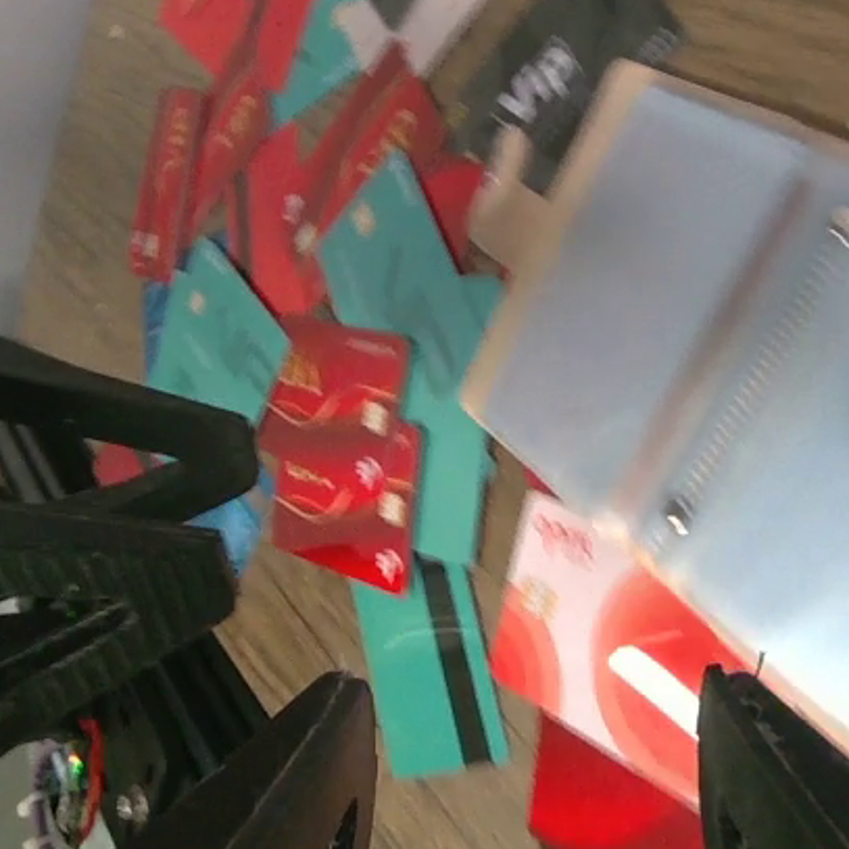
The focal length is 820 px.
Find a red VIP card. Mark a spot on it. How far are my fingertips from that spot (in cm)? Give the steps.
Where the fingertips would meet: pixel (535, 721), depth ≈ 9.5 cm
Red VIP card: pixel (161, 224), depth ≈ 39.5 cm
Forward = object depth - fingertip depth = 39.5 - 9.5 = 30.0 cm
Right of the fingertips ≈ -17.7 cm
Down from the fingertips ≈ -13.4 cm
Distance = sqrt(forward^2 + right^2 + down^2) = sqrt(30.0^2 + (-17.7)^2 + (-13.4)^2) = 37.3 cm
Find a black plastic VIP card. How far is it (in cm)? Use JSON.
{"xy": [601, 11], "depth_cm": 22.0}
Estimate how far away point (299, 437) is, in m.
0.30
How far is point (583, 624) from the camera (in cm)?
20.9
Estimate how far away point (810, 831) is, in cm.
6.3
